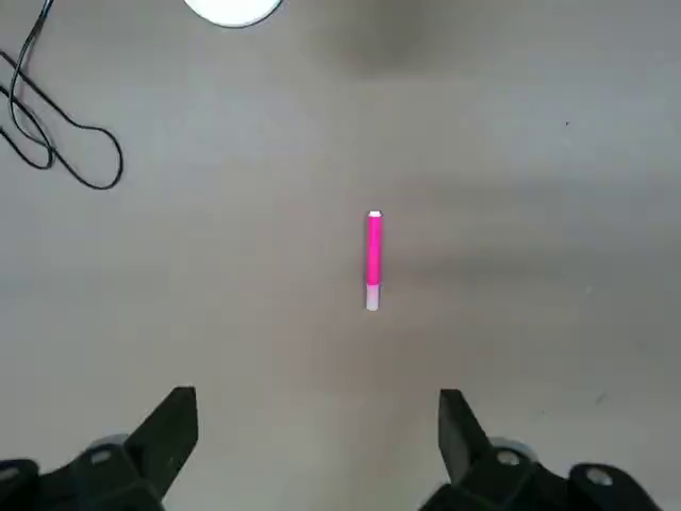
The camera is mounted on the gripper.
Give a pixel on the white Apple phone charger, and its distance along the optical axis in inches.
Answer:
I don't see any white Apple phone charger in this image.
